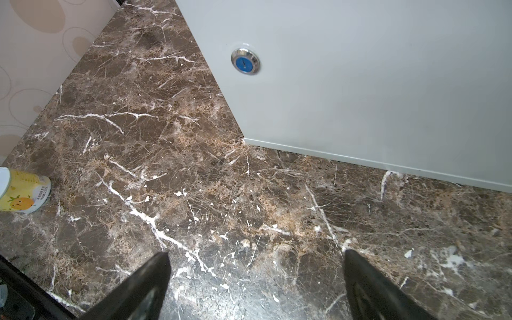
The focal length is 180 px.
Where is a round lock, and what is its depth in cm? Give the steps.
Pixel: (244, 59)
Edge pixels: (238, 70), (252, 52)
Span in the image = √((252 − 238)² + (70 − 52)²) = 23 px
Actual span ≈ 2.0 cm
Distance = focal length × actual span ÷ span in the image = 180 × 2.0 ÷ 23 = 15.7 cm
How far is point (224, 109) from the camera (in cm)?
36.6
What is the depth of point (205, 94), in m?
0.391
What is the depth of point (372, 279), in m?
0.071
